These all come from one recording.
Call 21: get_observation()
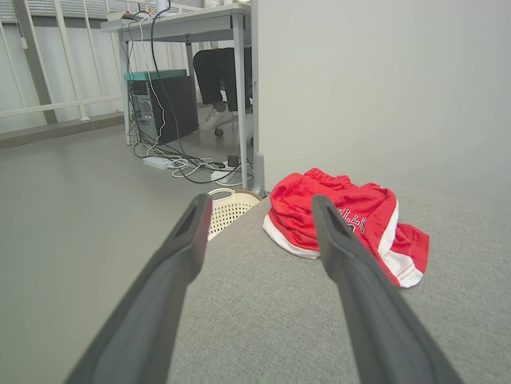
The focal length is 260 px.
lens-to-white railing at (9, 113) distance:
2.0 m
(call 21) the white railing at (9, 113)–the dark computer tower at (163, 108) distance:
1.3 m
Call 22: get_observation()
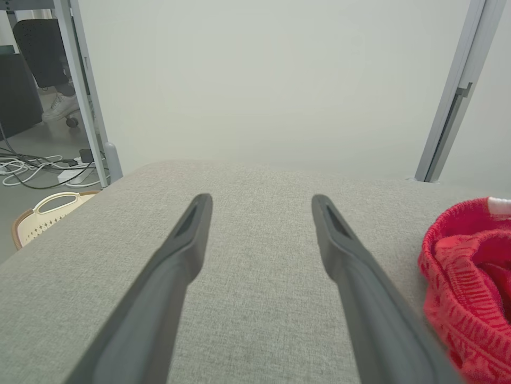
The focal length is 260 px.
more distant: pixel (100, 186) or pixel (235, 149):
pixel (100, 186)
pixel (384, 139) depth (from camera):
0.7 m
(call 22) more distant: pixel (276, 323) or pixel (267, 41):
pixel (267, 41)
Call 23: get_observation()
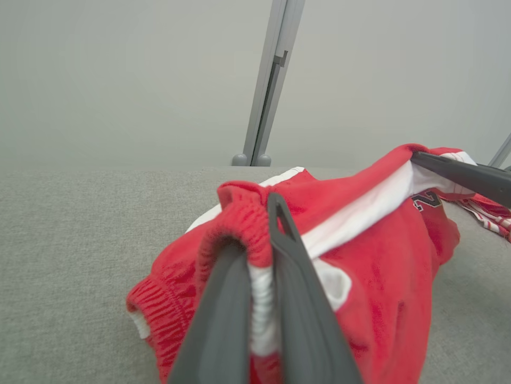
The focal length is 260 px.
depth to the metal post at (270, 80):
0.6 m
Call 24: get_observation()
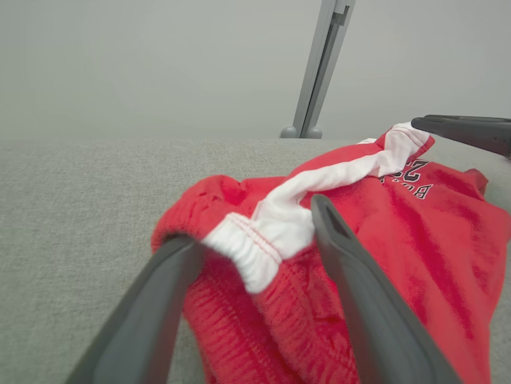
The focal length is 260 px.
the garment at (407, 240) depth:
0.2 m
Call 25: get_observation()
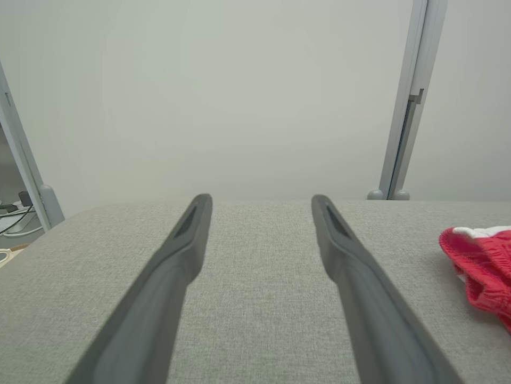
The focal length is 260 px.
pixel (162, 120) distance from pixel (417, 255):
0.6 m
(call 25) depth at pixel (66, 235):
0.4 m
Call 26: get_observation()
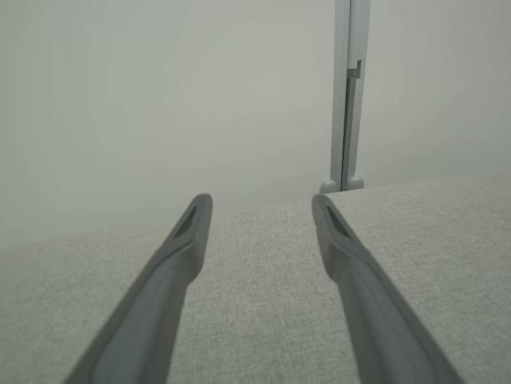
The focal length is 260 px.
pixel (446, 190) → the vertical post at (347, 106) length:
0.3 m
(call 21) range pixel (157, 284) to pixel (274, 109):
0.9 m
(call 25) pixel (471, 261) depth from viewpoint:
0.2 m
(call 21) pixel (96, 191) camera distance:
1.4 m
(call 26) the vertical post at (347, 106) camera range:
0.6 m
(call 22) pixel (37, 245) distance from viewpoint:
0.3 m
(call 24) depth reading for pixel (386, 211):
0.2 m
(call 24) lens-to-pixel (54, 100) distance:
0.5 m
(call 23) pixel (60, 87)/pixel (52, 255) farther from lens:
pixel (60, 87)
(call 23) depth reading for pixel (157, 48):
0.5 m
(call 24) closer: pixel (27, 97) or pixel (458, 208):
pixel (458, 208)
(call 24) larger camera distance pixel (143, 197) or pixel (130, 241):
pixel (143, 197)
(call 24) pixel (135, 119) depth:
0.5 m
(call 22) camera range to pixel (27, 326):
0.2 m
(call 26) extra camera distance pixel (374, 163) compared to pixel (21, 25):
0.2 m
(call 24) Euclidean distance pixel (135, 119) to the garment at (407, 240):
0.5 m
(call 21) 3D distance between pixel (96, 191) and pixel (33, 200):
0.3 m
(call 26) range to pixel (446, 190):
0.3 m
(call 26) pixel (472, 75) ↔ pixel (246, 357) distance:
0.7 m
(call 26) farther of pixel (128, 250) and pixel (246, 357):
pixel (128, 250)
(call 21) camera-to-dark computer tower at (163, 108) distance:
1.8 m
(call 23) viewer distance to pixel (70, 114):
0.5 m
